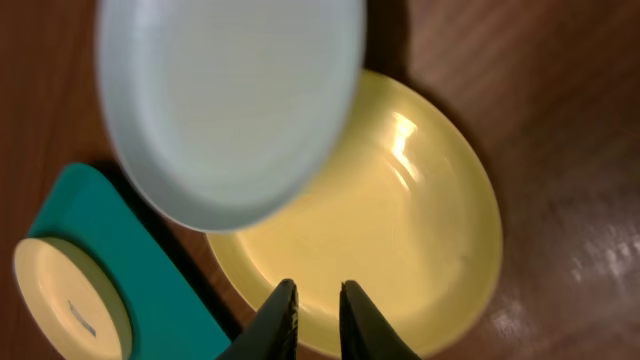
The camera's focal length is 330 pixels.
Query: Which is closer to the manipulator's fingertips, the white plate at (x=231, y=100) or the yellow plate at (x=400, y=230)?
A) the white plate B) the yellow plate
Result: B
